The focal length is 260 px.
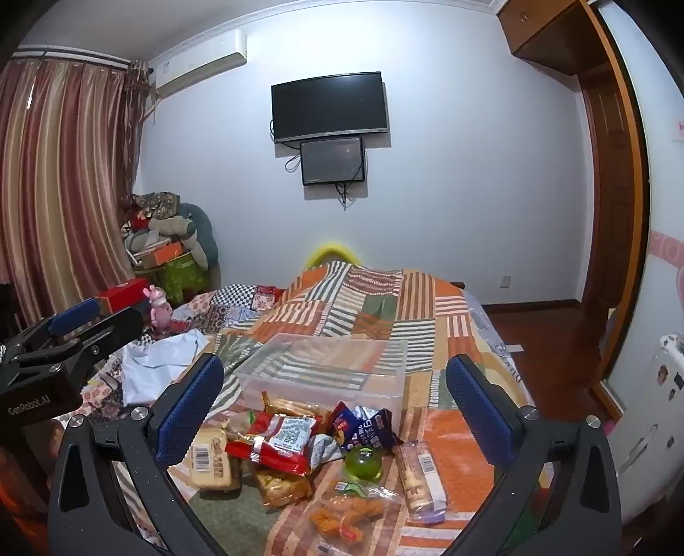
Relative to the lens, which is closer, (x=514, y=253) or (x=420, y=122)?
(x=420, y=122)

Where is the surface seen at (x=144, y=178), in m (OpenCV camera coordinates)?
(-1.682, -0.929, 1.756)

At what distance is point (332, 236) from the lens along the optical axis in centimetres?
173.5

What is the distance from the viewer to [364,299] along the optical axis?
2.732ft

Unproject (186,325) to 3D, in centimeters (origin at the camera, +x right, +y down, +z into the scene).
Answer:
(-65.6, 18.2, 103.1)

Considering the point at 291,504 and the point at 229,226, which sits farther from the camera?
the point at 229,226

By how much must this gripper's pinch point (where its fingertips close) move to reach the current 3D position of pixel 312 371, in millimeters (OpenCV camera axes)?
(-43, 133, 364)

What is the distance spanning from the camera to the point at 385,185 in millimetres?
1568

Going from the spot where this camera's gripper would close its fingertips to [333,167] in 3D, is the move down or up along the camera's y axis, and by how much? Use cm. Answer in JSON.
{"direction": "up", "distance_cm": 74.6}

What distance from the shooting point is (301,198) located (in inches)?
65.86

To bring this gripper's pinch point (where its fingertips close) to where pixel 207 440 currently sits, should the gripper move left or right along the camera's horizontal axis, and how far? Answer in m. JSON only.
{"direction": "left", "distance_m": 0.148}

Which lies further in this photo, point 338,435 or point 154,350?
point 154,350

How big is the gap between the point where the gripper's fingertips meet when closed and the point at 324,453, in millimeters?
225

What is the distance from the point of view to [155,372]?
68.3 centimetres

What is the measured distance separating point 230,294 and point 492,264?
1.691m

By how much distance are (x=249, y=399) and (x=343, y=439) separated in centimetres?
18.4

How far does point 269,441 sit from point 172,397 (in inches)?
7.99

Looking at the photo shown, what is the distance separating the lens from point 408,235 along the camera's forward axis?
65.30 inches

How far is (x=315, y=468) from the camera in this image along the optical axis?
0.822ft

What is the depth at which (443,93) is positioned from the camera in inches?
50.37

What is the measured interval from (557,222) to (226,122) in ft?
8.406

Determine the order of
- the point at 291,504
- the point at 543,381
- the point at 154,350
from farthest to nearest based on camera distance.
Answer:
1. the point at 543,381
2. the point at 154,350
3. the point at 291,504

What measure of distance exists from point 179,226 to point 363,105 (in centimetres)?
147.4

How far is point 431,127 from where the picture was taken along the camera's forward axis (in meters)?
1.387

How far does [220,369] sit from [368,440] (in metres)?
0.249

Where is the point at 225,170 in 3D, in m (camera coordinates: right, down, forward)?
(-0.781, -0.814, 1.667)

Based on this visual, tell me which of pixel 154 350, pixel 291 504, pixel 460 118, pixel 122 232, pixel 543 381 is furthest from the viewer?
pixel 122 232
